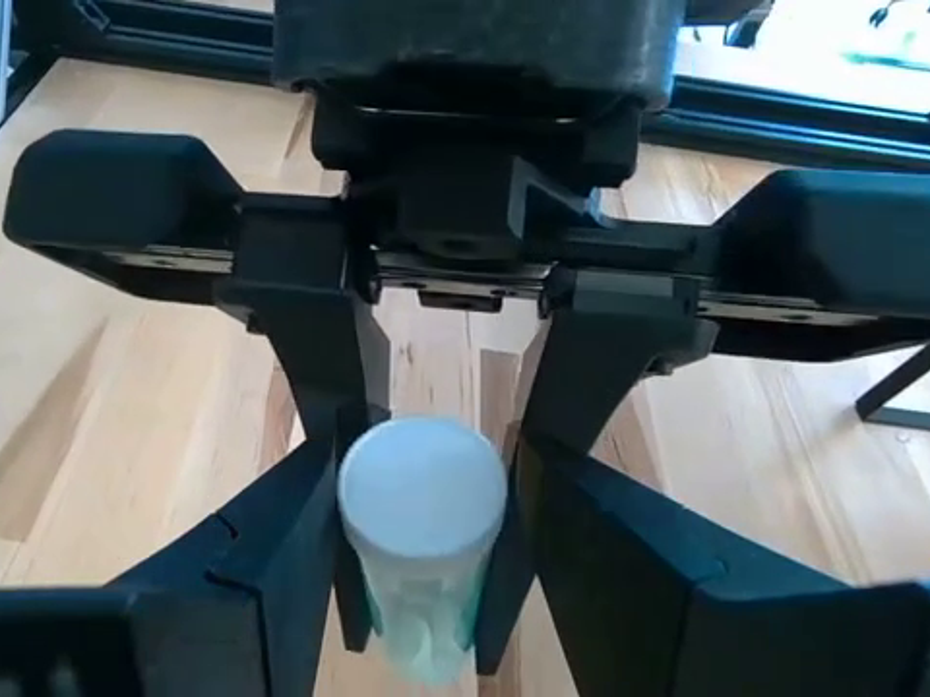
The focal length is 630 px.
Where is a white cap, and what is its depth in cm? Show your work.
Location: (419, 484)
Edges: (421, 417), (421, 560)
Size in pixels = 560 - 417 = 143 px
Actual size ≈ 2.2 cm
Depth = focal length · actual size / size in pixels = 630 · 2.2 / 143 = 9.7 cm
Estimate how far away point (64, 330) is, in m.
0.31
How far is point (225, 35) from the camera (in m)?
0.47
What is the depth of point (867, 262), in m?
0.08
